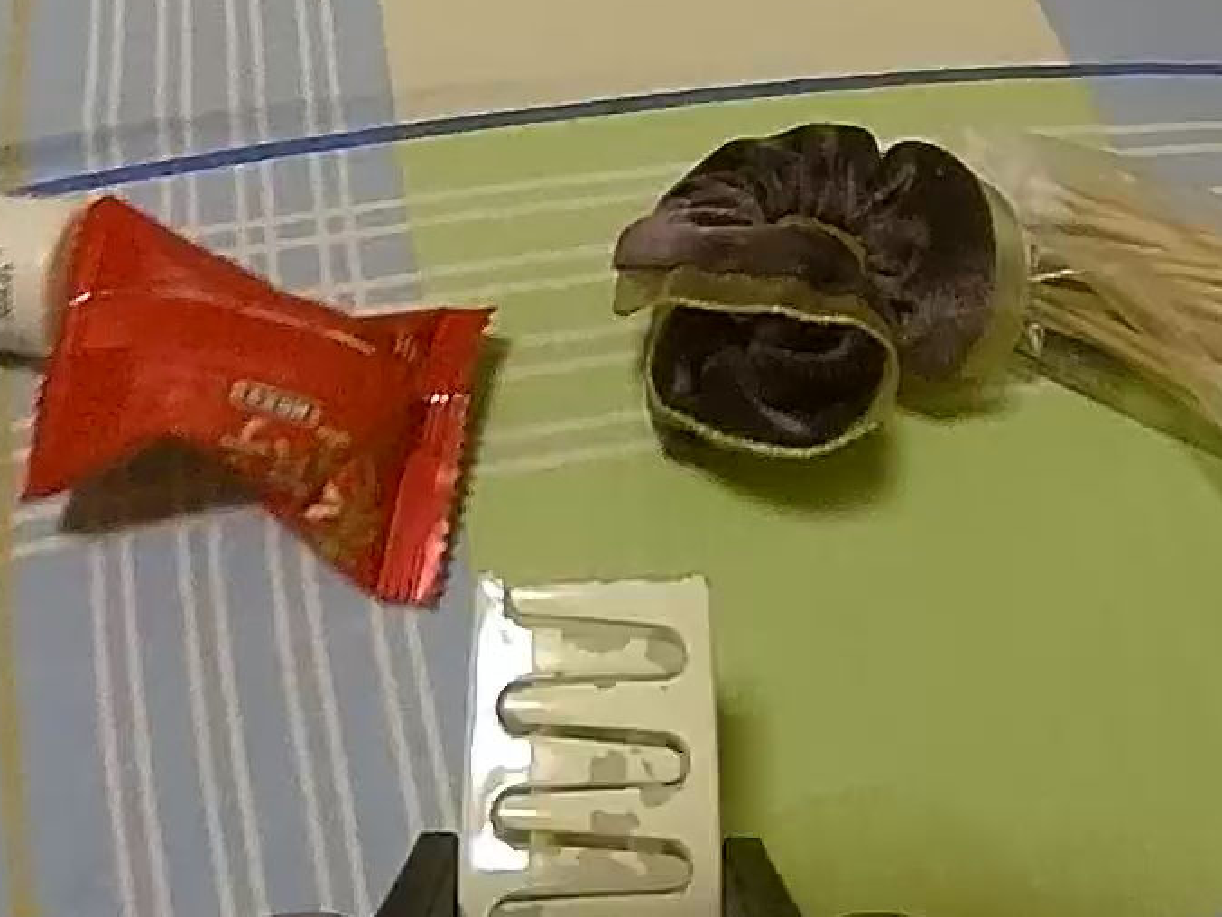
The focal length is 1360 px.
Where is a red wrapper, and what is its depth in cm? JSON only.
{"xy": [342, 417], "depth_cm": 19.1}
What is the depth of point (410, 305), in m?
0.223
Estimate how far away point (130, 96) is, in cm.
23.5
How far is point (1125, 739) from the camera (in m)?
0.206
